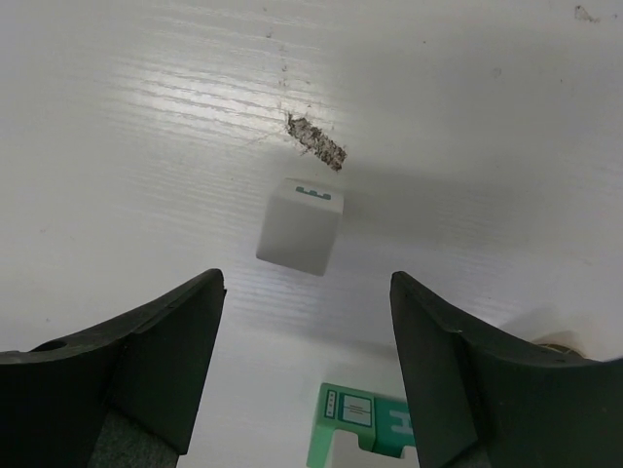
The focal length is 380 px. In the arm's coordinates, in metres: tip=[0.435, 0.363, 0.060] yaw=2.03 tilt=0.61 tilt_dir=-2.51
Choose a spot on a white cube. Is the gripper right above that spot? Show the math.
White cube: pixel (304, 210)
Where the gripper would land: (317, 250)
Error right in the picture ≈ -0.002 m
Error up in the picture ≈ 0.027 m
Picture right, in the arm's axes = (cos(yaw), sin(yaw)) = (cos(2.03), sin(2.03)) = (-0.443, 0.896)
Picture up, in the arm's axes = (-sin(yaw), cos(yaw)) = (-0.896, -0.443)
Move = error right × picture right + error up × picture up = -0.002 × (-0.443, 0.896) + 0.027 × (-0.896, -0.443) = (-0.023, -0.014) m
New position = tip + move = (0.435, 0.363) + (-0.023, -0.014) = (0.412, 0.349) m
Distance to move = √((-0.023)² + (-0.014)²) = 0.027 m
Lined up (within 0.02 m)? 0.027 ≥ 0.02, so no
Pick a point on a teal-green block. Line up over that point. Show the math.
Teal-green block: pixel (394, 429)
Where the gripper would land: (317, 250)
Error right in the picture ≈ 0.041 m
Error up in the picture ≈ -0.087 m
Picture right, in the arm's axes = (cos(yaw), sin(yaw)) = (cos(2.03), sin(2.03)) = (-0.443, 0.896)
Picture up, in the arm's axes = (-sin(yaw), cos(yaw)) = (-0.896, -0.443)
Move = error right × picture right + error up × picture up = 0.041 × (-0.443, 0.896) + (-0.087) × (-0.896, -0.443) = (0.060, 0.075) m
New position = tip + move = (0.435, 0.363) + (0.060, 0.075) = (0.495, 0.438) m
Distance to move = √(0.060² + 0.075²) = 0.096 m
Lined up already (within 0.02 m)? 0.096 ≥ 0.02, so no
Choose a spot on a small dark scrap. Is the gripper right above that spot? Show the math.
Small dark scrap: pixel (308, 136)
Where the gripper would land: (317, 250)
Error right in the picture ≈ -0.004 m
Error up in the picture ≈ 0.055 m
Picture right, in the arm's axes = (cos(yaw), sin(yaw)) = (cos(2.03), sin(2.03)) = (-0.443, 0.896)
Picture up, in the arm's axes = (-sin(yaw), cos(yaw)) = (-0.896, -0.443)
Move = error right × picture right + error up × picture up = -0.004 × (-0.443, 0.896) + 0.055 × (-0.896, -0.443) = (-0.048, -0.028) m
New position = tip + move = (0.435, 0.363) + (-0.048, -0.028) = (0.387, 0.335) m
Distance to move = √((-0.048)² + (-0.028)²) = 0.056 m
Lined up (within 0.02 m)? 0.056 ≥ 0.02, so no
